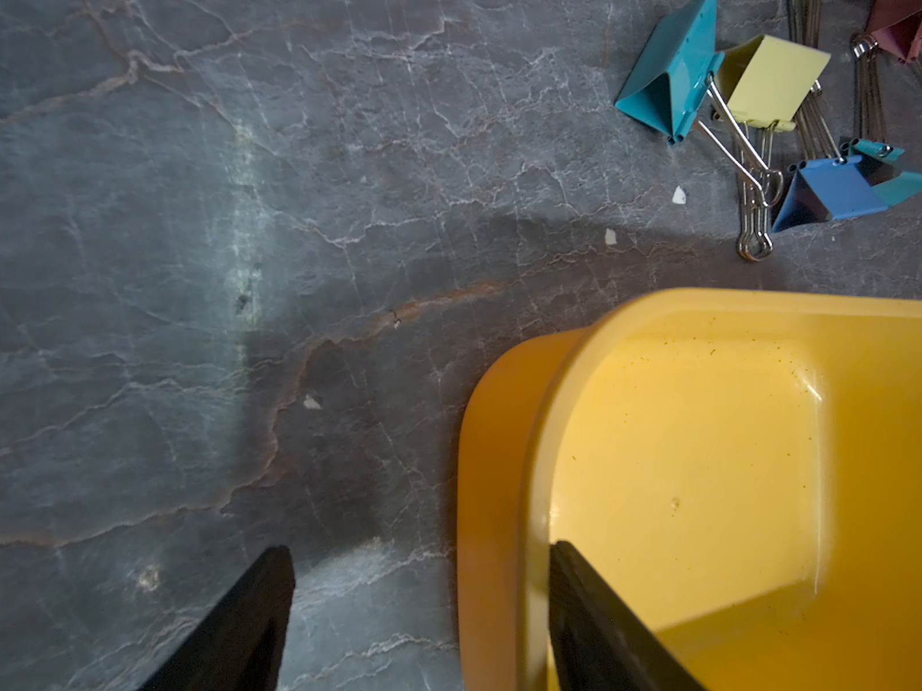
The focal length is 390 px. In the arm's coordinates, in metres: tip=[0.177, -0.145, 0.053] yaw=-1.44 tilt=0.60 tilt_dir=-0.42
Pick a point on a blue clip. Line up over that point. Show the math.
Blue clip: pixel (662, 94)
Going straight down, the gripper lands at: (376, 497)
Error right in the picture ≈ 0.130 m
Error up in the picture ≈ 0.157 m
Picture right, in the arm's axes = (cos(yaw), sin(yaw)) = (cos(-1.44), sin(-1.44)) = (0.130, -0.991)
Picture up, in the arm's axes = (-sin(yaw), cos(yaw)) = (0.991, 0.130)
Move = error right × picture right + error up × picture up = 0.130 × (0.130, -0.991) + 0.157 × (0.991, 0.130) = (0.172, -0.108) m
Goal = tip + move = (0.177, -0.145) + (0.172, -0.108) = (0.349, -0.253) m
Distance to move = √(0.172² + (-0.108)²) = 0.203 m
Lined up before the move (within 0.02 m)? 0.203 ≥ 0.02, so no
